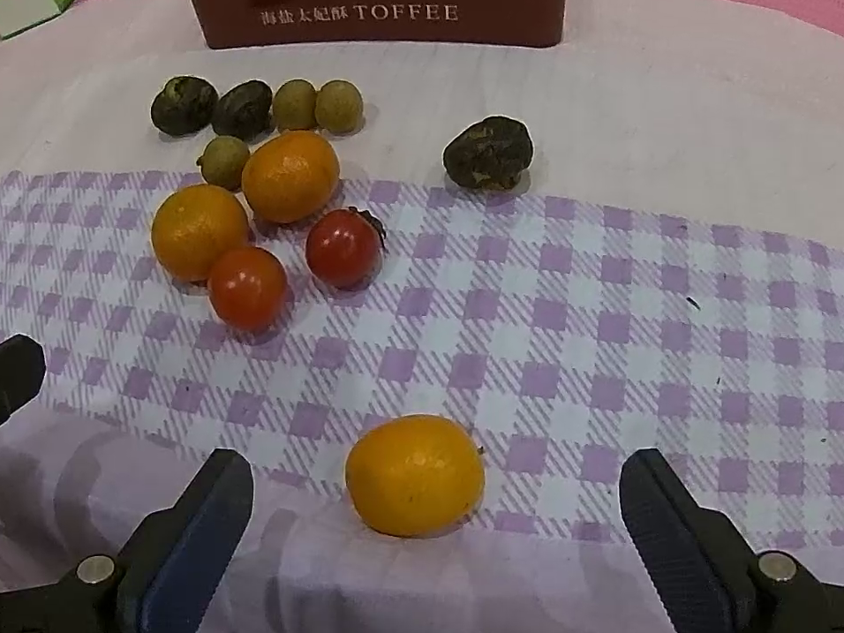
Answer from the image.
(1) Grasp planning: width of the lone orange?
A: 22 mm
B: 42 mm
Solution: B
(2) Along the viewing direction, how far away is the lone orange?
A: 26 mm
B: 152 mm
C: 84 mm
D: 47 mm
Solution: B
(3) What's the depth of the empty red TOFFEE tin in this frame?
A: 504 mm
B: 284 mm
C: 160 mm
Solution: B
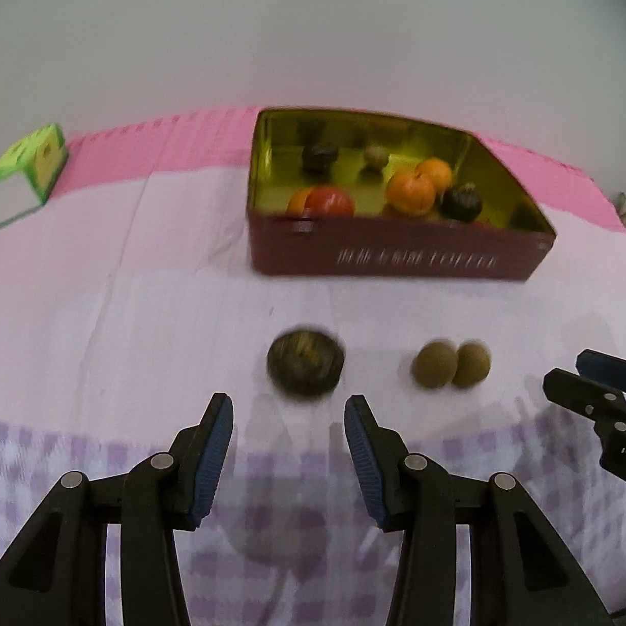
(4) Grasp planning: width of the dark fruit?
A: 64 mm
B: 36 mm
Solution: B
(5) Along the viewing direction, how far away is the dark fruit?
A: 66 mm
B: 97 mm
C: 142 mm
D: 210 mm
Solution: C
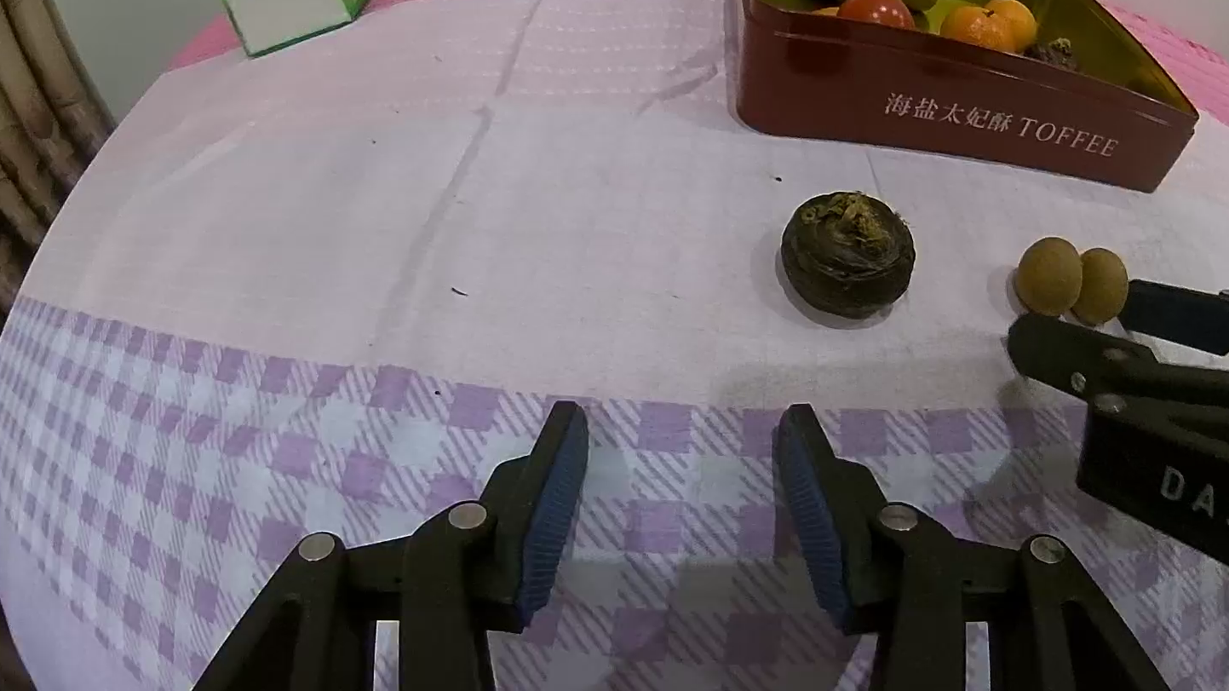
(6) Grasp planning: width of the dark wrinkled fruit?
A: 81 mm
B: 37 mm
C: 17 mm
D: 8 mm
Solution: B
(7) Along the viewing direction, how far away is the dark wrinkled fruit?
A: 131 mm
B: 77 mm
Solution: A
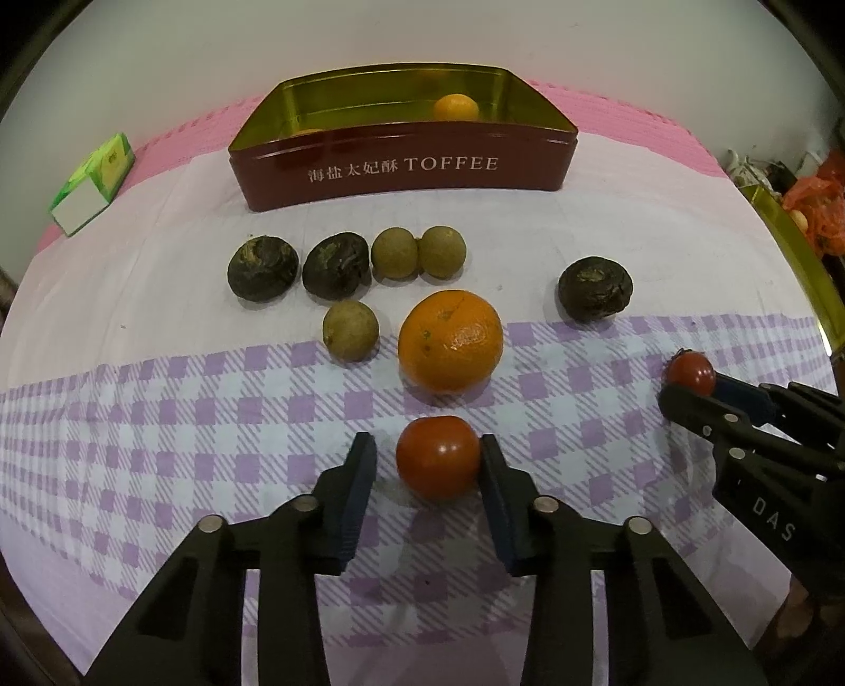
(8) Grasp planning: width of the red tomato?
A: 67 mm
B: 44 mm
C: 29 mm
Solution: C
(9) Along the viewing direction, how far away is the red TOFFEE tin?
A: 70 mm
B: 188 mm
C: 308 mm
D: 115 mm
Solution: B
